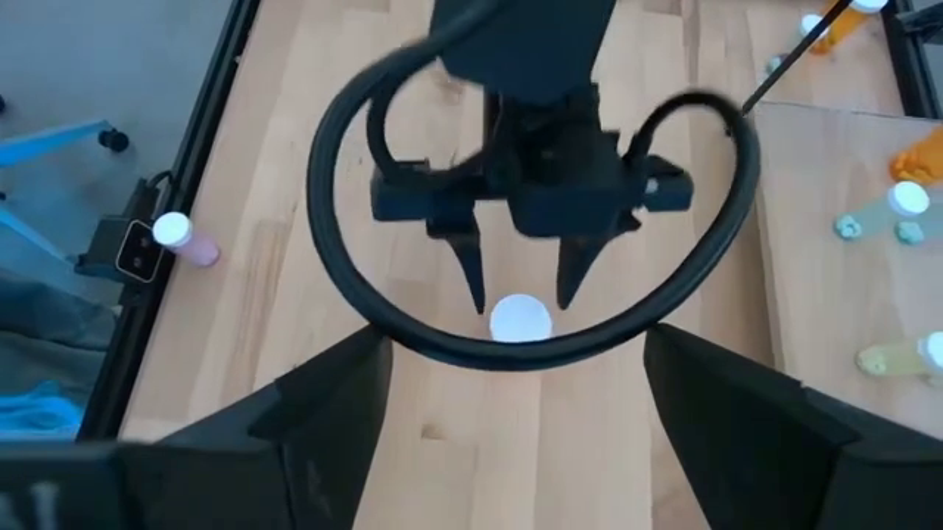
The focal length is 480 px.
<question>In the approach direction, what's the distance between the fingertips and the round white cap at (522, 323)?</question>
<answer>217 millimeters</answer>
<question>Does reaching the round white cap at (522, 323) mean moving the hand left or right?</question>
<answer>right</answer>
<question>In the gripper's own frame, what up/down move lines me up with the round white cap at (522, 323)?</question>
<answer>down by 113 millimeters</answer>
